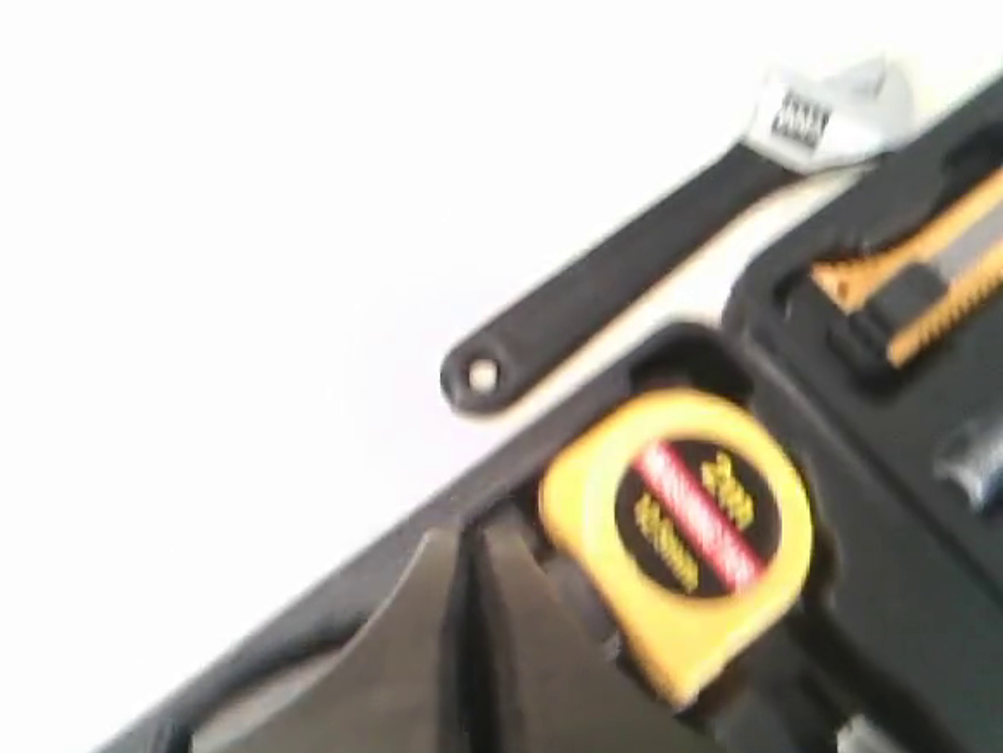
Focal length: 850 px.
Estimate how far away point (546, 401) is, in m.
0.246
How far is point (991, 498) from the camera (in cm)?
22.4
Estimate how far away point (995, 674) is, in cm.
20.8
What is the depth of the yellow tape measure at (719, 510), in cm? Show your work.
Real size ≈ 6.1 cm
Endpoints: (601, 591), (791, 462)
Apparent size = √((791 − 601)² + (591 − 462)²) = 230 px
Distance from the camera = focal length × real size ÷ apparent size = 850 × 6.1 ÷ 230 = 22.5 cm
